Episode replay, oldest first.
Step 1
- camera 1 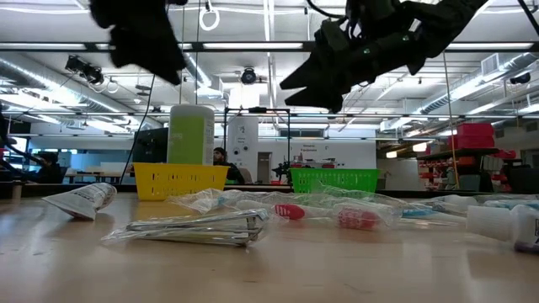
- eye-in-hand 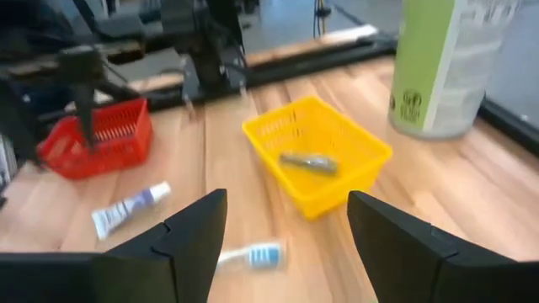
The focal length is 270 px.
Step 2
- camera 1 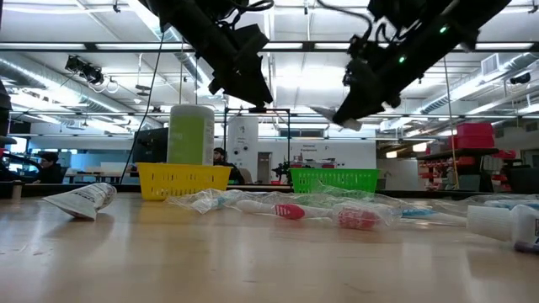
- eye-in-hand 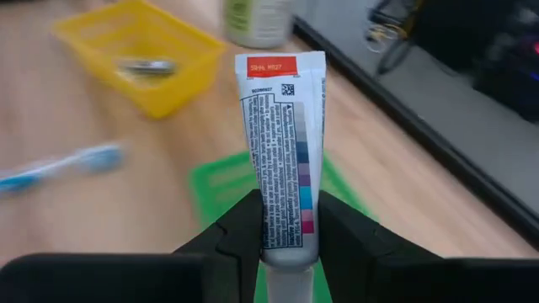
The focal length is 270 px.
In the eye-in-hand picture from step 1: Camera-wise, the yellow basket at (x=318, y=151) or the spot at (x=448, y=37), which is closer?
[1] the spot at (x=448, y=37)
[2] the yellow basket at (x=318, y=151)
[1] the spot at (x=448, y=37)
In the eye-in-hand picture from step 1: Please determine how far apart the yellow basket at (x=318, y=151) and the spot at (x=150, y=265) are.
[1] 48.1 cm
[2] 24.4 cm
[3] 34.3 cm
[3] 34.3 cm
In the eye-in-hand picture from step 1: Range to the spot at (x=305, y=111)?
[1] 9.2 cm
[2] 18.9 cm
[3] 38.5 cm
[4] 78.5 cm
[3] 38.5 cm
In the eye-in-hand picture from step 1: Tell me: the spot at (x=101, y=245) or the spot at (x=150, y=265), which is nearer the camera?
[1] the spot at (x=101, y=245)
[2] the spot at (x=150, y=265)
[2] the spot at (x=150, y=265)
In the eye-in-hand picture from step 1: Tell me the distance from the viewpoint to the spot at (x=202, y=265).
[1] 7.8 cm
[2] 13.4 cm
[1] 7.8 cm
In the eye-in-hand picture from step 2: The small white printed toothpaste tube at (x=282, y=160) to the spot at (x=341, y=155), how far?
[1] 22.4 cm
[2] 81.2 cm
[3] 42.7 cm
[1] 22.4 cm
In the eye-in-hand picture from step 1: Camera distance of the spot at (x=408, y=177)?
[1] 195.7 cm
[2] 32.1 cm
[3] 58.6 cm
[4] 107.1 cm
[2] 32.1 cm
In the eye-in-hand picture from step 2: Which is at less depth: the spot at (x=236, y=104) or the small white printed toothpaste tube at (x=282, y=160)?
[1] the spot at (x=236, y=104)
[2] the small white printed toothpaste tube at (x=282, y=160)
[2] the small white printed toothpaste tube at (x=282, y=160)
